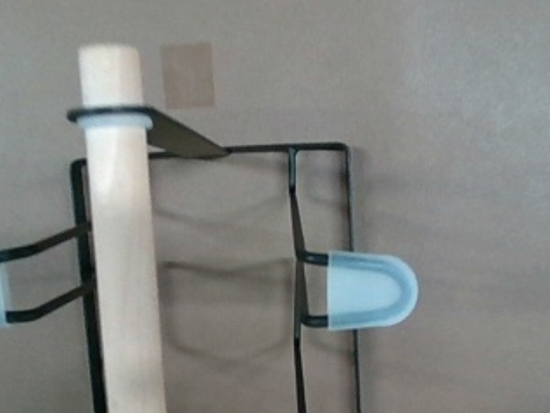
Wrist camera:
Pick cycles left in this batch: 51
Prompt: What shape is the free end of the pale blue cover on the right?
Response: It's rounded, like the end of a U.

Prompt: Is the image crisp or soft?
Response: It's a bit soft, with fine detail slightly blurred.

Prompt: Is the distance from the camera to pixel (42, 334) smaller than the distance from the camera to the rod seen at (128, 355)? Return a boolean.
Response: false

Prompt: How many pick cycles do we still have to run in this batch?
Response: There are 51 pick cycles left.

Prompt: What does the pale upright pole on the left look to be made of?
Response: light-coloured wood

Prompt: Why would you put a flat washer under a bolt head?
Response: It spreads the clamping load and protects the surface underneath.

